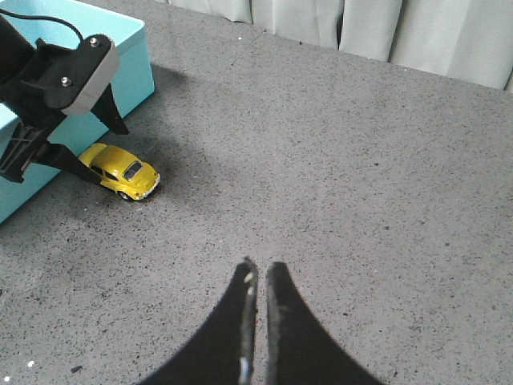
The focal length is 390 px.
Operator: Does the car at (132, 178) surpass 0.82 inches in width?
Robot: Yes
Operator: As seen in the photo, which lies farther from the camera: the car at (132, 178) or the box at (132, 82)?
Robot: Probably the box.
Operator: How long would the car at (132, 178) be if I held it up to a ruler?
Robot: Best guess, 3.7 inches.
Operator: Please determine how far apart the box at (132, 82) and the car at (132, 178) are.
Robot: ~6.2 inches
